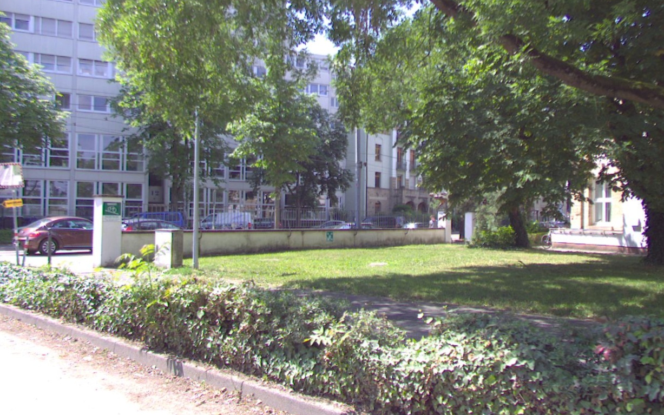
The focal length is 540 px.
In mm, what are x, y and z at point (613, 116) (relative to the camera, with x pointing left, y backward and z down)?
(-6406, -12090, -2014)

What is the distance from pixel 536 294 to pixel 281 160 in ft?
59.4

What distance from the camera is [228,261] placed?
15408 mm

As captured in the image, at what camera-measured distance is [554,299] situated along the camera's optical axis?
776 cm

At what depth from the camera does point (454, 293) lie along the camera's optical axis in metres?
8.56

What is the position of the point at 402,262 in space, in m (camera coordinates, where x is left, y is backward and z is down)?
(-2.09, -15.71, 1.57)

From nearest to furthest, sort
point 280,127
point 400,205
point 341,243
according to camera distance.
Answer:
point 341,243
point 280,127
point 400,205

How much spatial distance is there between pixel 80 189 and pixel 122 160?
5932 mm

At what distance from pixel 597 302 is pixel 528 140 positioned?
545 cm

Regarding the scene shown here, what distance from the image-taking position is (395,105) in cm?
1214

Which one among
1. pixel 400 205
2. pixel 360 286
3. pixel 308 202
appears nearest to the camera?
pixel 360 286

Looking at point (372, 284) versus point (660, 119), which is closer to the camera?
point (372, 284)

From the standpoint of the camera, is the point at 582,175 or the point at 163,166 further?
the point at 163,166

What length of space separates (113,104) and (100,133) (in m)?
6.05

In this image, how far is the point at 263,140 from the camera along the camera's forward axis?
88.5ft

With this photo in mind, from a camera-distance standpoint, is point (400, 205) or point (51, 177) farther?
point (400, 205)

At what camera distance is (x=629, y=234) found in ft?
69.1

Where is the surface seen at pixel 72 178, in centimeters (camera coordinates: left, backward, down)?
(2031, -4282, -225)

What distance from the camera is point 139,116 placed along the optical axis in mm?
36701

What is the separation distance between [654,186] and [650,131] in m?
2.01

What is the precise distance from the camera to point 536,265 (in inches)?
551

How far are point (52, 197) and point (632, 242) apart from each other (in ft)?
131

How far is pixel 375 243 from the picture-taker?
77.1 ft
